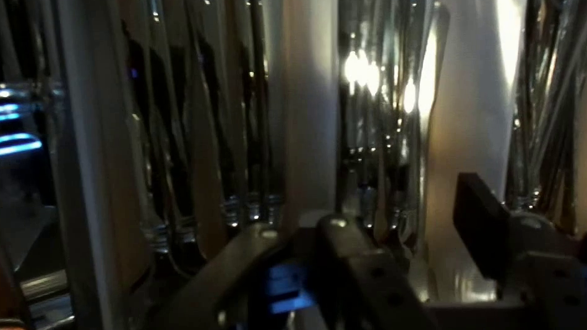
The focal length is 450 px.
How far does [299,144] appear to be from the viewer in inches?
6.51

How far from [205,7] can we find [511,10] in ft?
0.36

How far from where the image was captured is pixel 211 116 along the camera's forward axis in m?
0.15

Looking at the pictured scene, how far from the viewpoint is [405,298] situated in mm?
88

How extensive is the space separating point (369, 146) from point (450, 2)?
6.6 centimetres

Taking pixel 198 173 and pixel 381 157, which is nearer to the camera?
pixel 198 173

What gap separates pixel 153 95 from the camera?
147 millimetres

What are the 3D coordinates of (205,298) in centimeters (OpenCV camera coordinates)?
(-1.8, 2.8, 9.7)

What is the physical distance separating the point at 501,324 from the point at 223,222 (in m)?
0.10

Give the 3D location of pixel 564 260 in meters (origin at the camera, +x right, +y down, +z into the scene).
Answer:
(0.061, 0.021, 0.099)

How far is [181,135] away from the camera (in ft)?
0.50

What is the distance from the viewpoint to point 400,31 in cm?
17.4

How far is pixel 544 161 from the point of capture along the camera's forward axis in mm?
198

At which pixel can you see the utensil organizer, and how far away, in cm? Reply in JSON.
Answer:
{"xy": [312, 74], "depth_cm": 15.9}

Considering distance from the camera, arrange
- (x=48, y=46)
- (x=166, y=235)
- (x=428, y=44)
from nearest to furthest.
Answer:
(x=48, y=46) < (x=166, y=235) < (x=428, y=44)

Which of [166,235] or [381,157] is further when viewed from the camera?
[381,157]

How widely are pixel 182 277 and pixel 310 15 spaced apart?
0.10 metres

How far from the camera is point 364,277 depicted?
0.311ft
